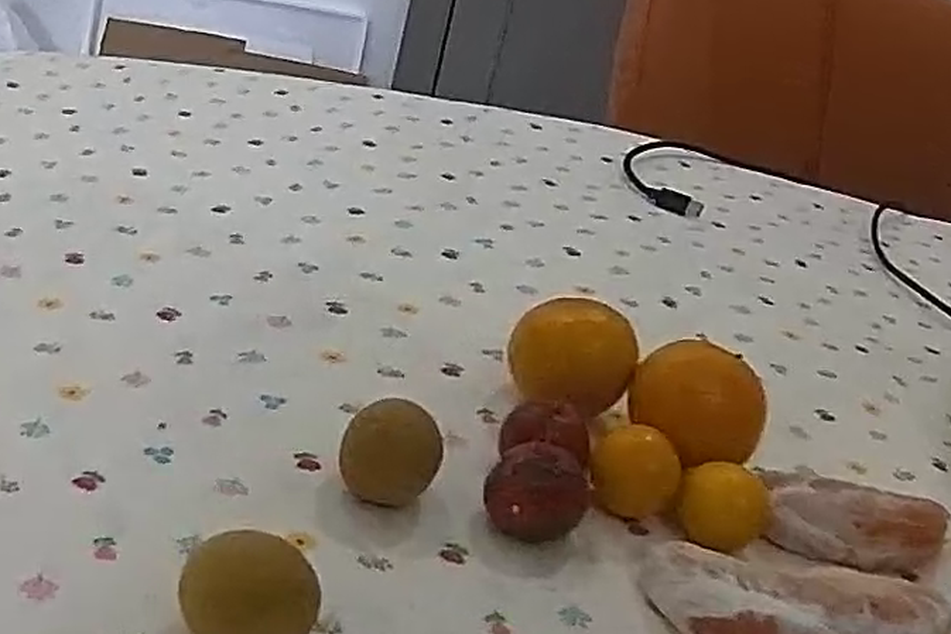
If the arm is centered on the small brownish fruit seen at (x=539, y=494) and needs to be centered on the small round yellow-green fruit seen at (x=249, y=590), does it move left or right in the camera view? Return JSON.
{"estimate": "left"}
Where would the small round yellow-green fruit seen at (x=249, y=590) land, bottom or top, once the image is given a quarter-turn clockwise? Return JSON.
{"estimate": "top"}
